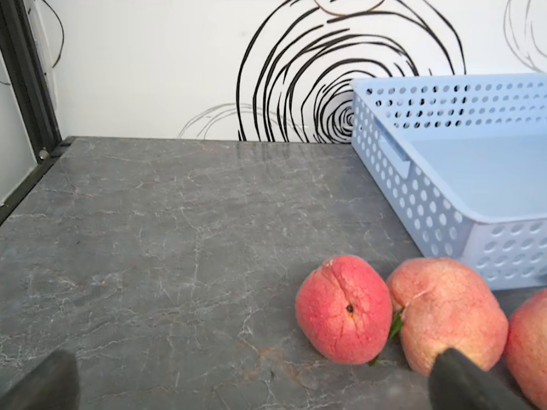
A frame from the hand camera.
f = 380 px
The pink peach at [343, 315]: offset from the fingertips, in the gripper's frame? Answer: right: 0.057 m / down: 0.104 m / forward: 0.105 m
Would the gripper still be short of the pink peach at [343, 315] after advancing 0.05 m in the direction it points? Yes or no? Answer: yes
